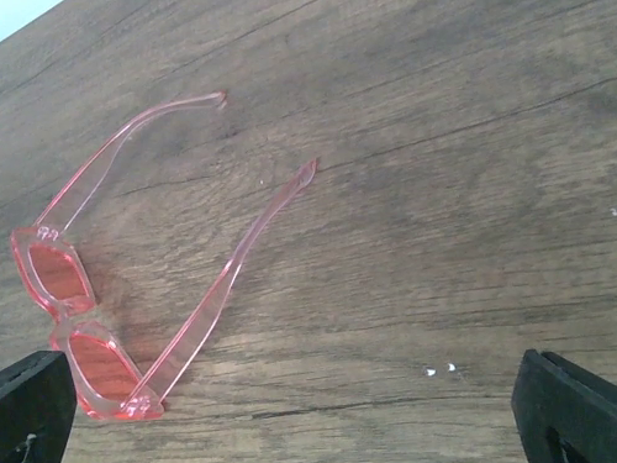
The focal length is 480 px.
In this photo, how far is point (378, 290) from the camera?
0.211 m

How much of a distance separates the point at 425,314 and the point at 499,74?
0.113 meters

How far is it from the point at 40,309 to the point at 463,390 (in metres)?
0.271

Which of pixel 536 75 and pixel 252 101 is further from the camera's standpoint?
pixel 252 101

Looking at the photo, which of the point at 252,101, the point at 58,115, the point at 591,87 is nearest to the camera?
the point at 591,87

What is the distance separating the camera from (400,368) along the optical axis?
0.197m

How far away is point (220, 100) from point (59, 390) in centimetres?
23.3

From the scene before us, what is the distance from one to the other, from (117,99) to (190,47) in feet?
0.237

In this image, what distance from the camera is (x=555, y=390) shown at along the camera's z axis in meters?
0.089

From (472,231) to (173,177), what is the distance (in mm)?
182

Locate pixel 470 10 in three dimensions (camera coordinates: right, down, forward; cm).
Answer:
(8.0, -10.9, 23.5)

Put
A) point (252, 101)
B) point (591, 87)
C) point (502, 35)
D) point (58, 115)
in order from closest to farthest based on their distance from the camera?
point (591, 87) < point (502, 35) < point (252, 101) < point (58, 115)

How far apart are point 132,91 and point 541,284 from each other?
30.0cm

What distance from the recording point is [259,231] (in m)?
0.251

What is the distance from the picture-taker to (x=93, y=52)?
15.63 inches

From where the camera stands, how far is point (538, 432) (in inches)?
3.83

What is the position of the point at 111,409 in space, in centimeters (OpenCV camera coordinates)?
(-8.7, 7.9, 21.2)

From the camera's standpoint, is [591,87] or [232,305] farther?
[232,305]

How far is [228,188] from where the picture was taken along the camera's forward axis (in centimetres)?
27.2

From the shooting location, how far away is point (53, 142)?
378 mm

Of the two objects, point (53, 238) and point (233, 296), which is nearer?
point (233, 296)

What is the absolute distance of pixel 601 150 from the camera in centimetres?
18.8

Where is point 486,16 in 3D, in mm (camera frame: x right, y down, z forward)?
(86, -104, 230)
